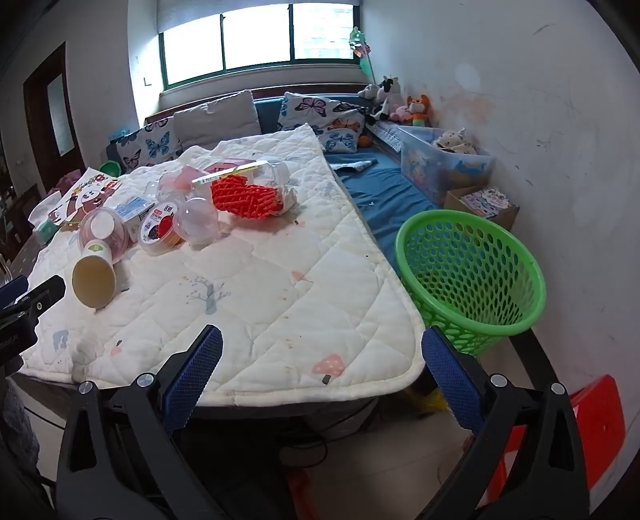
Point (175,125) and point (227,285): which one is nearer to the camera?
point (227,285)
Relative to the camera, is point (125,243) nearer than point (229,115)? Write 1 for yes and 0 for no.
1
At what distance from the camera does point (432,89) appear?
110.1 cm
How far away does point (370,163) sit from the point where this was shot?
127.9 cm
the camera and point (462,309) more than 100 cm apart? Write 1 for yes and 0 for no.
0
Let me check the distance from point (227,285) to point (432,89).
153.3 cm
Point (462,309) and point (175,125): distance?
194.9 cm
